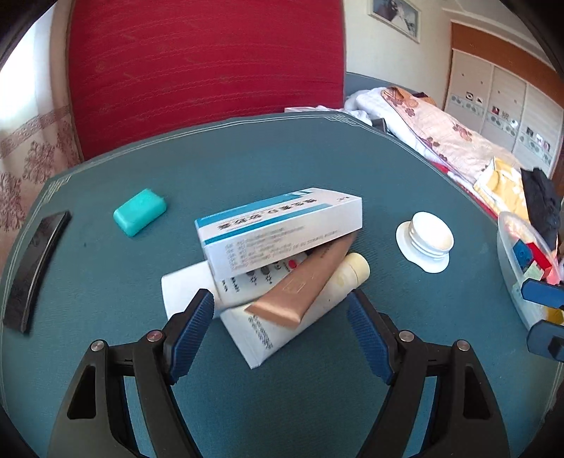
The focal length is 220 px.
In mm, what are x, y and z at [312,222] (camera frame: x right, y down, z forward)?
(20, -8, 126)

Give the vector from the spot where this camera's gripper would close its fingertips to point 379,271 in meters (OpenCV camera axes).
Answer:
(0.084, -0.006, 0.032)

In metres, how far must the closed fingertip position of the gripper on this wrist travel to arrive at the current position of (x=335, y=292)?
0.037

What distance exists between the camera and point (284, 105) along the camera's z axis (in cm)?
115.5

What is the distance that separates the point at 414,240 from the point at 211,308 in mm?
170

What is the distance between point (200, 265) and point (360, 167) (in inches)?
10.19

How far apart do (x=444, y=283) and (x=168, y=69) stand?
1.206m

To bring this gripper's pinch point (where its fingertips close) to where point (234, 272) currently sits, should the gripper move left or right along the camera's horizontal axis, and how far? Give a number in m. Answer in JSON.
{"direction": "left", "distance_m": 0.023}

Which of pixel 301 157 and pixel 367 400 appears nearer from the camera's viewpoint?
pixel 367 400

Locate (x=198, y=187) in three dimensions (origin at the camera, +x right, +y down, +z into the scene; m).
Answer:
(-0.090, -0.056, 0.232)

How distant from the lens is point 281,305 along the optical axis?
0.099 m

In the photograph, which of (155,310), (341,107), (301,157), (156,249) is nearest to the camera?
(155,310)

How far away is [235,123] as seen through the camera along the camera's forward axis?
0.401 meters

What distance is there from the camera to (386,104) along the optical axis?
1.184 meters

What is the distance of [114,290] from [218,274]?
0.343 ft

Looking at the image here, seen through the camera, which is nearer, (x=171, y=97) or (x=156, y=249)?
(x=156, y=249)

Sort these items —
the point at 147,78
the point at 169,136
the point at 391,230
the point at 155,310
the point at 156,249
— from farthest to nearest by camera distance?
the point at 147,78
the point at 169,136
the point at 391,230
the point at 156,249
the point at 155,310

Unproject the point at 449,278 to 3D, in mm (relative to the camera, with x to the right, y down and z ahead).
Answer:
(165, 40, 156)

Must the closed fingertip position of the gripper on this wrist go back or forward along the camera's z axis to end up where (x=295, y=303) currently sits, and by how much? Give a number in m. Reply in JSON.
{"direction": "back", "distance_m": 0.031}

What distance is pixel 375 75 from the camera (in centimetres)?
158.2

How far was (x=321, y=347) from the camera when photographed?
0.396ft

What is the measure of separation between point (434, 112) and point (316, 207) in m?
1.728

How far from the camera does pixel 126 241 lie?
0.171 m

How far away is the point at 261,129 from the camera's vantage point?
375mm

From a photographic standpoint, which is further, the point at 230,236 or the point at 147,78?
the point at 147,78

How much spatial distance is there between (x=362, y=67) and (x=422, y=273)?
2195mm

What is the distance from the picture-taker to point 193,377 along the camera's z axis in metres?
0.103
